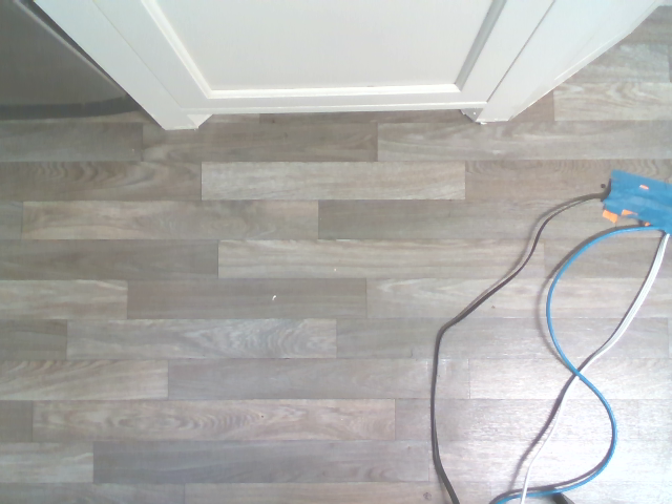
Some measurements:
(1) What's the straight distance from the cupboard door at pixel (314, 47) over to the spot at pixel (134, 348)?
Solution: About 57.2 centimetres.
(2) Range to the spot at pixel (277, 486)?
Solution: About 103.0 centimetres.
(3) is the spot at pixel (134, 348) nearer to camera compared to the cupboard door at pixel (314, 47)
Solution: Nope.
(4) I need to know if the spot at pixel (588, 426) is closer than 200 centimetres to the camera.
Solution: Yep.
